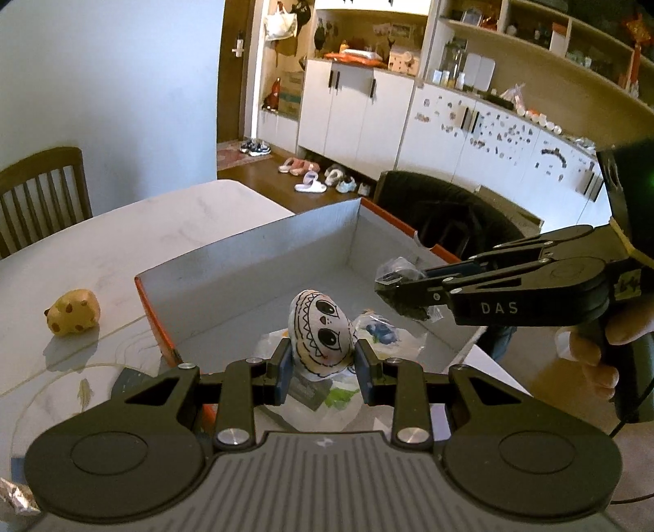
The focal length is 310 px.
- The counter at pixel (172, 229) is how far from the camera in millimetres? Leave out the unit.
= 442
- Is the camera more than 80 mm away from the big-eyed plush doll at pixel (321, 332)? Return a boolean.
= true
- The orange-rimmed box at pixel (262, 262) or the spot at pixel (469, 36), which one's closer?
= orange-rimmed box at pixel (262, 262)
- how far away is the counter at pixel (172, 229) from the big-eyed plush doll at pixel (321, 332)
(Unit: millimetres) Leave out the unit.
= 401
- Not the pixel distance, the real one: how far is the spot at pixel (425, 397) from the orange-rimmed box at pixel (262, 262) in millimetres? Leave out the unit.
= 257
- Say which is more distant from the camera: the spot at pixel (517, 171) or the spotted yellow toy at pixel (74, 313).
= spot at pixel (517, 171)
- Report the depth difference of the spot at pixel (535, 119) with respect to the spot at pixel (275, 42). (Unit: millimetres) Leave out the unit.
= -1008
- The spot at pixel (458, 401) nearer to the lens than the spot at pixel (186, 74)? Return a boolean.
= true
